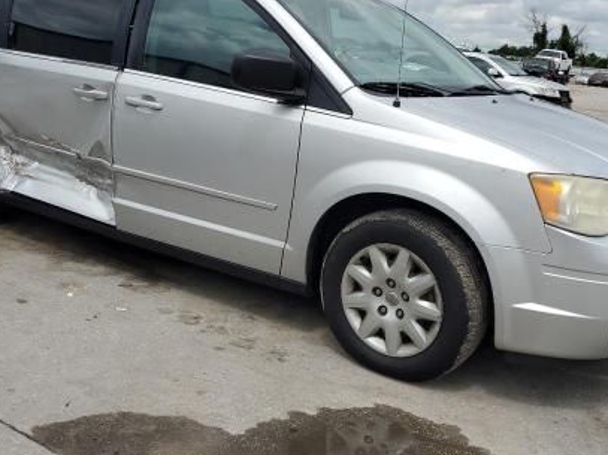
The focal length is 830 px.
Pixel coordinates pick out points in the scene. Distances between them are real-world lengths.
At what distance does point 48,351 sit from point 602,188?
97.1 inches

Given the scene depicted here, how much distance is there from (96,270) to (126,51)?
1.31 meters

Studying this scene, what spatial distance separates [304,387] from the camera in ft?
11.7

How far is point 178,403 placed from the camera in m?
3.33

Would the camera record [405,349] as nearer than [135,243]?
Yes

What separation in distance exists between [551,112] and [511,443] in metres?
1.88

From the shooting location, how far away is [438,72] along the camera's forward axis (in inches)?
176

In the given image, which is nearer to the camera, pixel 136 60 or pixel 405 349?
pixel 405 349

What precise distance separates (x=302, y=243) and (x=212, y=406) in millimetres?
918

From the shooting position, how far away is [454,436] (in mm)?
3253

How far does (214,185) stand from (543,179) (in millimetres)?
1607

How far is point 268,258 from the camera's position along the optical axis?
403 cm

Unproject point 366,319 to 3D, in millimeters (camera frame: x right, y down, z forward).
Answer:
(276, 406, 3708)

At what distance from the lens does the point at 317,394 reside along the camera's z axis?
3.51 metres

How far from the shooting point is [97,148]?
4593mm

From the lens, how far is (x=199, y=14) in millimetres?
4258

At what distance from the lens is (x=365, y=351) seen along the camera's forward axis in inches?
147

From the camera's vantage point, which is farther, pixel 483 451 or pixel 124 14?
pixel 124 14

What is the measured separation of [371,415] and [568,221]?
109cm

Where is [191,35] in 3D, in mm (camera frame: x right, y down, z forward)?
(-579, -995, 4264)

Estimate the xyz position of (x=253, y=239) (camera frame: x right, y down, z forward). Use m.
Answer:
(-0.25, 0.06, 4.05)
